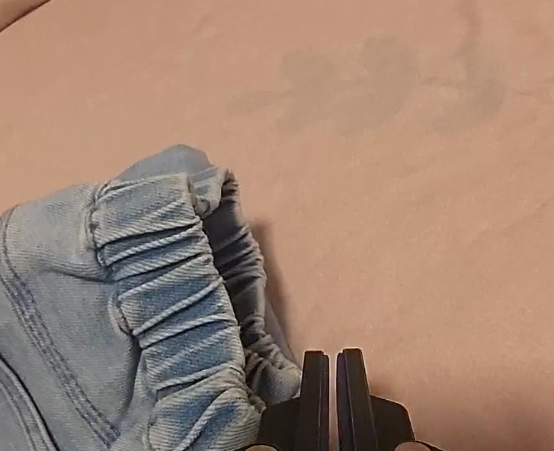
Question: For this photo, is point (40,36) or point (313,37) closer to the camera? Use a full sentence.
Answer: Between point (313,37) and point (40,36), the nearer to the camera turns out to be point (313,37).

Question: camera to point (348,185) longer than camera to point (34,133)? Write 1 for yes and 0 for no.
Answer: 0

Question: camera to point (150,220) distance pls
Use a full sentence.
Answer: Along the camera's viewing axis, point (150,220) is 14.0 centimetres out.

Question: i need the depth for point (545,212)
Use a full sentence.
Answer: Along the camera's viewing axis, point (545,212) is 16.9 centimetres out.

Question: What distance is point (210,227) from the camera at? Use a full sentence.
Answer: From the viewpoint of this photo, point (210,227) is 15.3 centimetres away.

Question: How far is point (34,133) to point (348,185)? Use a full sentence.
Answer: In the real scene, point (34,133) and point (348,185) are separated by 25.0 centimetres, point to point.

Question: How far does point (545,212) sit from point (313,37)? Use a full sentence.
Answer: Point (313,37) and point (545,212) sit about 18.2 centimetres from each other.

